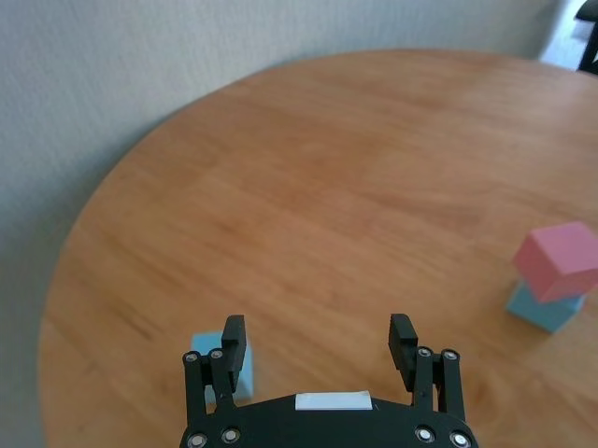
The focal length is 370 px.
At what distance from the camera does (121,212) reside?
0.335 metres

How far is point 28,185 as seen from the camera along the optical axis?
38.6cm

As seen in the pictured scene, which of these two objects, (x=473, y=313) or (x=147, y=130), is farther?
(x=147, y=130)

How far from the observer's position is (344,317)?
0.804 ft

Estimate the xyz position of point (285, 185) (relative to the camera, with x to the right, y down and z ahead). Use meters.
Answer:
(-0.008, -0.039, 0.338)

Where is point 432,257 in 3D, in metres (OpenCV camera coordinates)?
(0.102, 0.022, 0.271)

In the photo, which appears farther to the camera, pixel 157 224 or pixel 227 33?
pixel 227 33

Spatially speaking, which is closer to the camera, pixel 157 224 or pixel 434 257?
pixel 434 257

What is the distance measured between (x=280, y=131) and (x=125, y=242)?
0.194 metres

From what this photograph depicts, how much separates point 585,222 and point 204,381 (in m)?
0.298

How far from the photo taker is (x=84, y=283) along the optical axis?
0.933 feet

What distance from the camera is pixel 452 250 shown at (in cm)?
27.3

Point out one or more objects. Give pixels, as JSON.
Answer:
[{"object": "loose light blue block", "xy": [246, 379]}]

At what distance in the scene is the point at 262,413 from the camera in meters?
0.104

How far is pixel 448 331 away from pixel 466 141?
0.206 metres

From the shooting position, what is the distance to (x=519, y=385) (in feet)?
0.678

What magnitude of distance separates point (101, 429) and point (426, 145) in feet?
1.132

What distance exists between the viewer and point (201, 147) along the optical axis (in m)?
0.390
